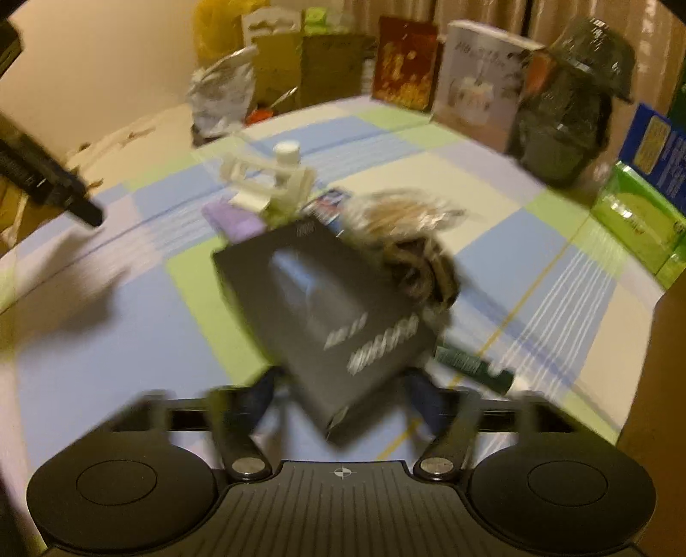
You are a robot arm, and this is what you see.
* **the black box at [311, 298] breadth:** 6cm.
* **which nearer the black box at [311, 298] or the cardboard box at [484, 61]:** The black box.
